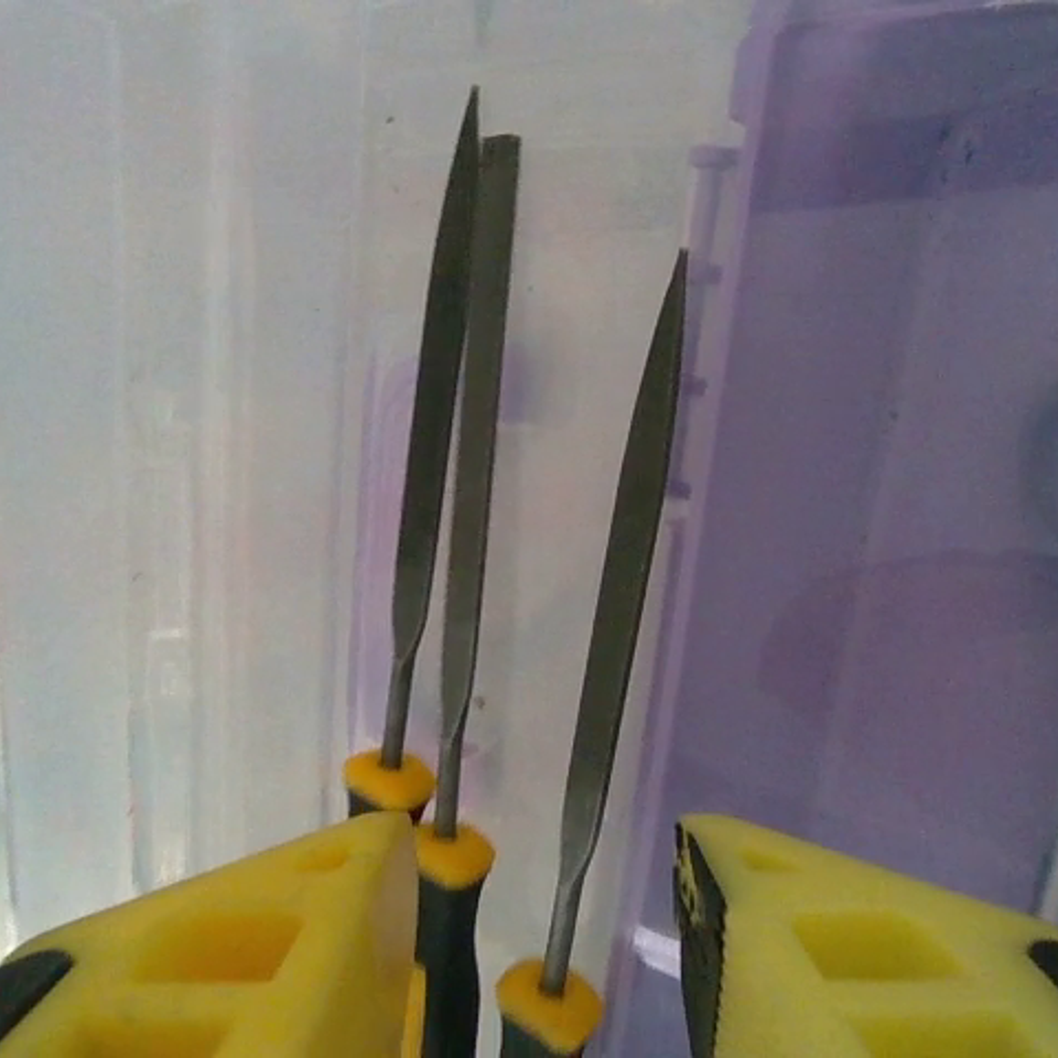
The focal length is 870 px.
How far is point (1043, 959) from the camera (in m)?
0.060
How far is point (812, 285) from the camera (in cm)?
17.8
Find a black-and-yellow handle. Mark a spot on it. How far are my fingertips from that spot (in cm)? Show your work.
Where the fingertips would meet: pixel (543, 858), depth ≈ 9.3 cm
Black-and-yellow handle: pixel (552, 1023), depth ≈ 13.5 cm
Ahead = object depth − fingertip depth = 13.5 − 9.3 = 4.2 cm
Right of the fingertips ≈ 0.2 cm
Down from the fingertips ≈ 4.2 cm
Distance = √(ahead² + right² + down²) = √(4.2² + 0.2² + 4.2²) = 5.9 cm
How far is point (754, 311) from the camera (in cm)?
18.6
